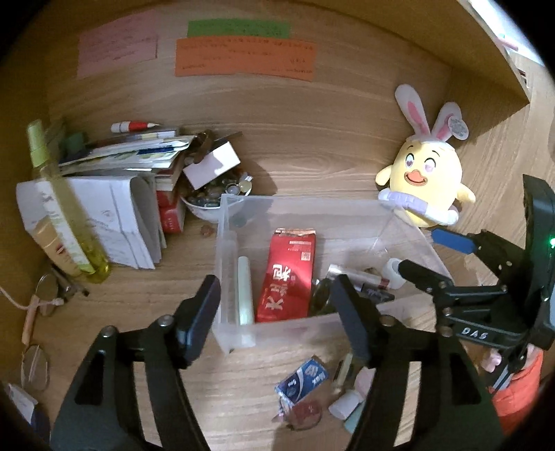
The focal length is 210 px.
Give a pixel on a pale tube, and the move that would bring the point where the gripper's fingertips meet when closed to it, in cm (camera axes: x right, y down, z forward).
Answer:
(245, 295), offset (-3.4, 4.1, 8.7)

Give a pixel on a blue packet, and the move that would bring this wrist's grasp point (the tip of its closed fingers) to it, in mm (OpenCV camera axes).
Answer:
(302, 380), offset (24, 114, 32)

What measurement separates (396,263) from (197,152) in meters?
0.301

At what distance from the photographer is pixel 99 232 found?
194 mm

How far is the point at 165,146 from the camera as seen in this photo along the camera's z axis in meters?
0.204

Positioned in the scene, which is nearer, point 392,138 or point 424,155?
point 424,155

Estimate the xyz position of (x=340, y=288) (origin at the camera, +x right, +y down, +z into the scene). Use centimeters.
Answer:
(3.2, 3.3, 10.1)

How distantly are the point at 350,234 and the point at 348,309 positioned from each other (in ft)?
0.835

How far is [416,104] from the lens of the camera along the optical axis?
0.291 m

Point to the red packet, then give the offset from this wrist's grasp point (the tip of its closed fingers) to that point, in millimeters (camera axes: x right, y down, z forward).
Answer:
(290,278), offset (15, 27, 107)

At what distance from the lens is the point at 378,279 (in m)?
0.235

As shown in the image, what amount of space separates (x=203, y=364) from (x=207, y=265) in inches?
5.02

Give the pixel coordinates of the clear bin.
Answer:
[229, 222]

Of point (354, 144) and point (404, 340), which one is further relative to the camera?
point (354, 144)

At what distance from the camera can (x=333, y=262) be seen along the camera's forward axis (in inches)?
11.42

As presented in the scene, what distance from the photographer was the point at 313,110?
0.312m

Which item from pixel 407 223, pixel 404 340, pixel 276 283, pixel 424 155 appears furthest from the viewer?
pixel 424 155

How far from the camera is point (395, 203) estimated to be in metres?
0.292

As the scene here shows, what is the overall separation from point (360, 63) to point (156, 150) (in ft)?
1.107

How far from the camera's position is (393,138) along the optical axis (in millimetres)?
374

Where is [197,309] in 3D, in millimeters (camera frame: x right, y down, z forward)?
(-33, 36, 79)
